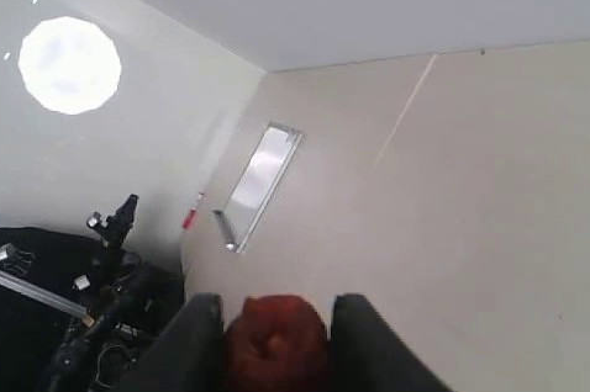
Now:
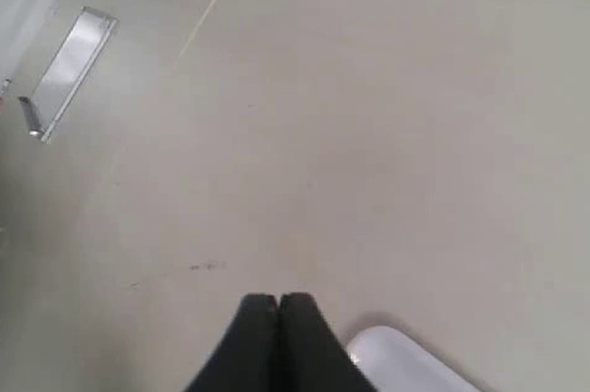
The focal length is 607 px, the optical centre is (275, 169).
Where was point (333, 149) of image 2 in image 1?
[587, 273]
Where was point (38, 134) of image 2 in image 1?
[234, 247]
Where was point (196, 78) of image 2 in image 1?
[395, 189]
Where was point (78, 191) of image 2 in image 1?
hidden
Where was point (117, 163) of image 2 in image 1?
[316, 278]
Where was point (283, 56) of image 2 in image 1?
[498, 163]
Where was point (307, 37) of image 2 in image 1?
[528, 142]
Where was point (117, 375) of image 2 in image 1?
out of view
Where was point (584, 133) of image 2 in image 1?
out of view
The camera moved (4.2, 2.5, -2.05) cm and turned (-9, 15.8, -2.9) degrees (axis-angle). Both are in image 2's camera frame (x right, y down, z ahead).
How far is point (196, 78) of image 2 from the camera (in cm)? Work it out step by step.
Same point in image 1: (395, 189)
Lens distortion: small
Corrected for the turn = (395, 189) rotated by (9, -15.8, 2.9) degrees = (227, 95)
Parallax in x = 227 - 196 = 31 px
Pixels from centre = 227 - 275 = -48 px
Depth = (focal length * move right - pixels from centre * move ahead) / parallax = (607 * 4.2 - (-48) * (-2.05)) / 31 = (2549.4 - 98.4) / 31 = 2451 / 31 = 79.1 cm
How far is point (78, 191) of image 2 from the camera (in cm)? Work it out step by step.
Same point in image 1: hidden, so can't triangulate
Depth by eye: about 96.0 cm
